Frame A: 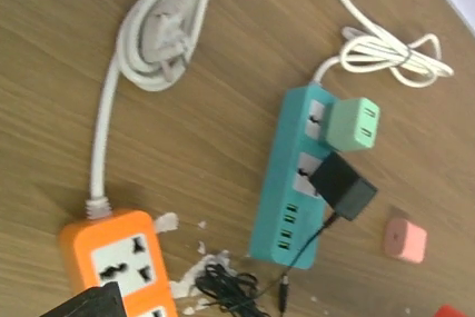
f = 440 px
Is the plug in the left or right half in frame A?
right
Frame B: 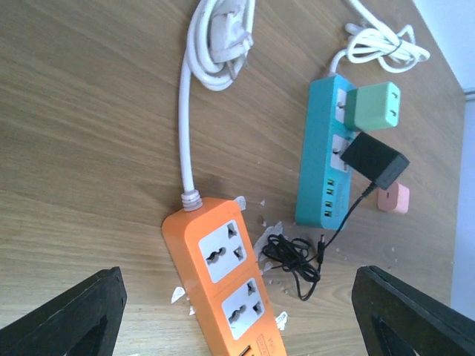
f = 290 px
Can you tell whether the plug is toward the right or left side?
right
